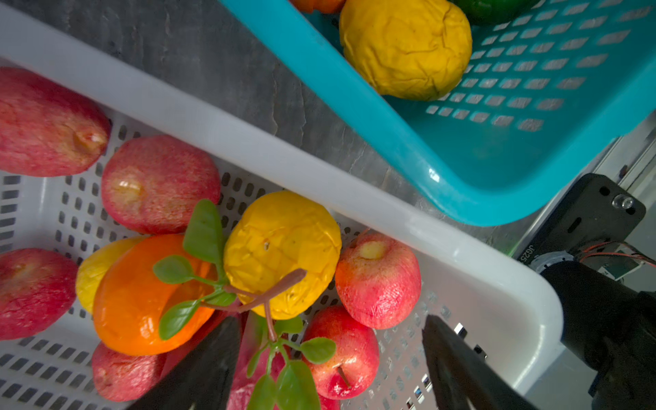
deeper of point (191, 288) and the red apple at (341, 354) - the red apple at (341, 354)
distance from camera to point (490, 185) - 3.6 in
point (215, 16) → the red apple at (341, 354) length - 9.1 in
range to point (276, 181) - 3.3 in
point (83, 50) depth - 2.6 in
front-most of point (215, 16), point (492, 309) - point (492, 309)
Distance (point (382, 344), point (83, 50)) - 8.9 in
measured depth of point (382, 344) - 7.4 in
